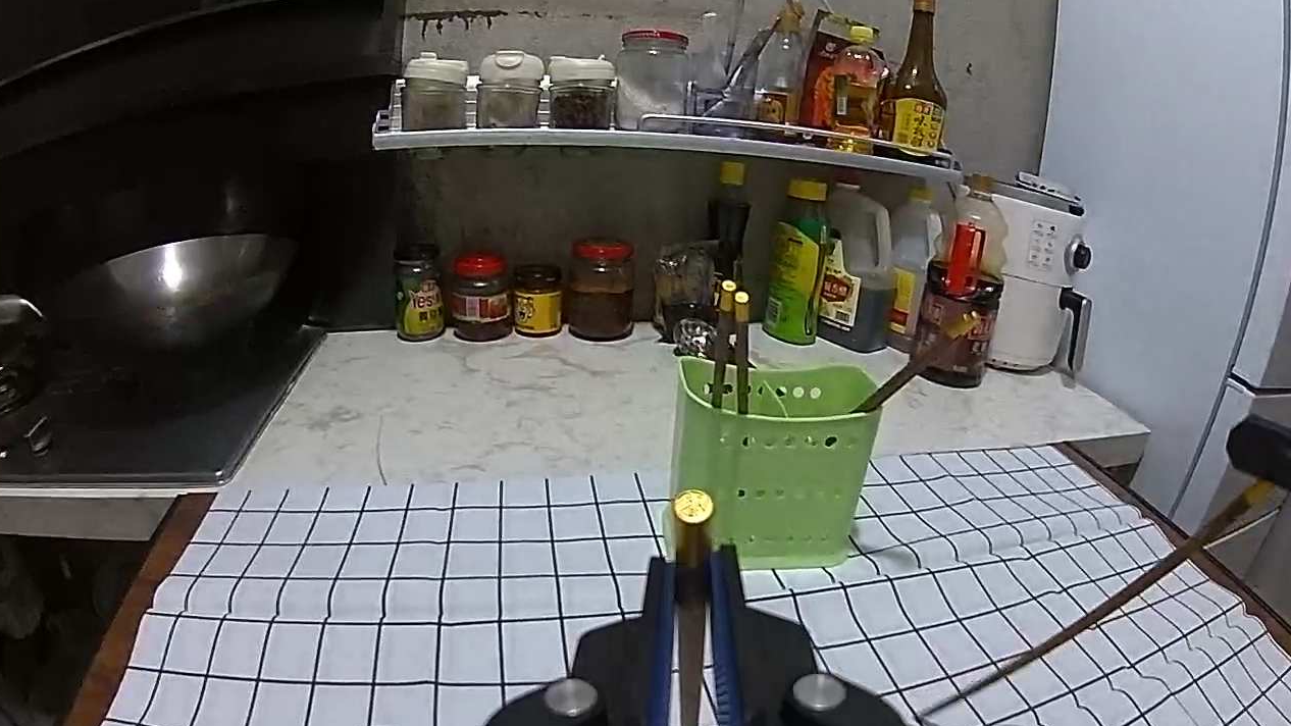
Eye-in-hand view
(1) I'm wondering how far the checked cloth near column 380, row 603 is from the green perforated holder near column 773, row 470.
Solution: 281 millimeters
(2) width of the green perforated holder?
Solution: 139 millimeters
